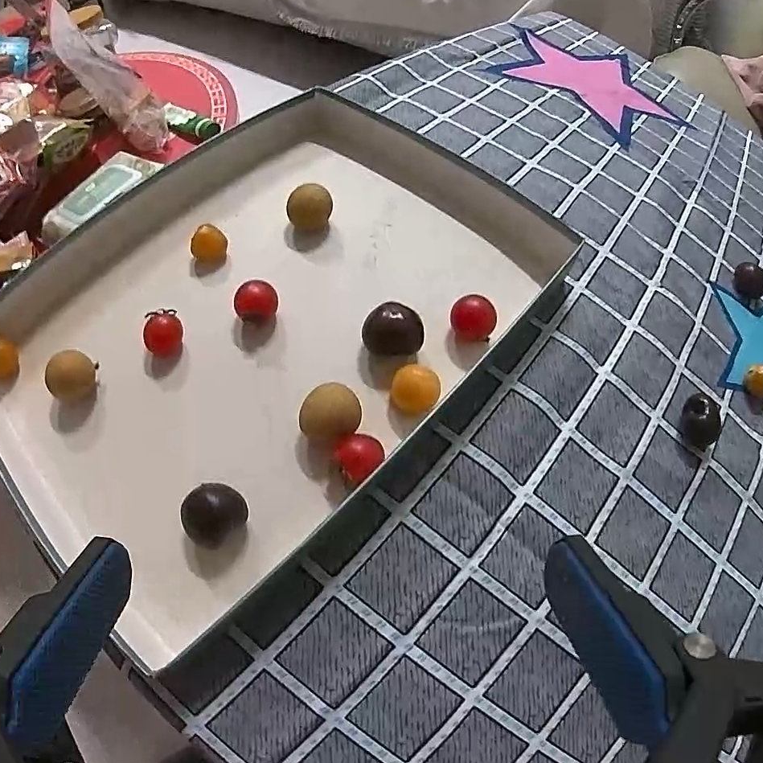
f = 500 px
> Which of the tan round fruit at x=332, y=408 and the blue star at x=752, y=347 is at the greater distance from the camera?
The blue star
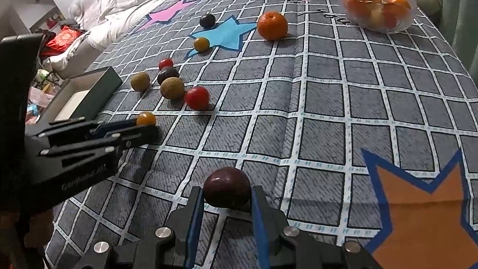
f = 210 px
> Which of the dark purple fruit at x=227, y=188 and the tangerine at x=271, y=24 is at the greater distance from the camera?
The tangerine
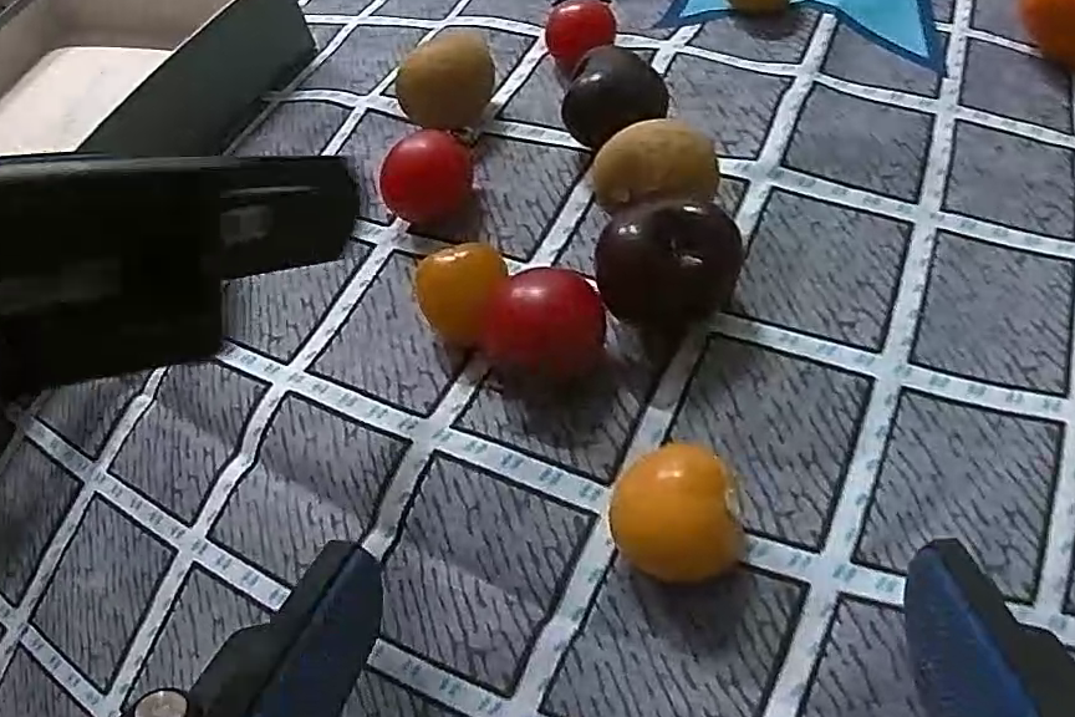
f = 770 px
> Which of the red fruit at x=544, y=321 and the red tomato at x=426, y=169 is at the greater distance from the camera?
The red tomato
